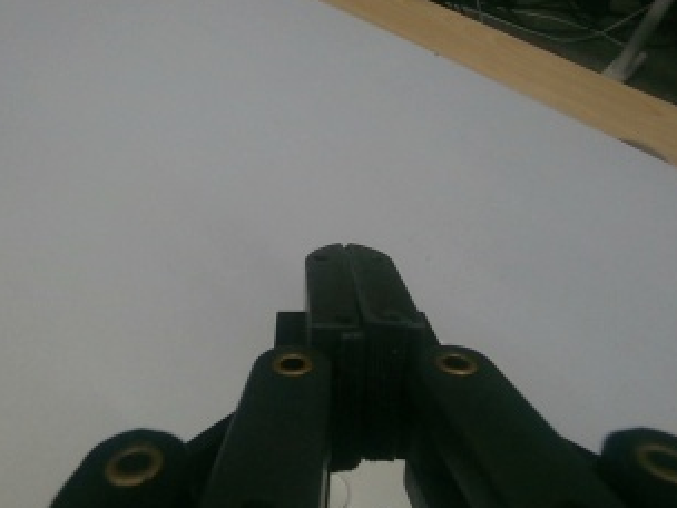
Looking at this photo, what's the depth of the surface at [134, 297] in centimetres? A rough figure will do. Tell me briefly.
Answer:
Looks like 22 cm.
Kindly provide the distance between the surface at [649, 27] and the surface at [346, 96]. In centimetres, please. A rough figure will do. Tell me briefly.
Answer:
approx 139 cm
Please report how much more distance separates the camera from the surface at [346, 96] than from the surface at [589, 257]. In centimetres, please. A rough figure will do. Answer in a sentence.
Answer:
That's about 6 cm.
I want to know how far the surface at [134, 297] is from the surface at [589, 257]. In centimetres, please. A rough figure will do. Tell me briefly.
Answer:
Best guess: 23 cm.
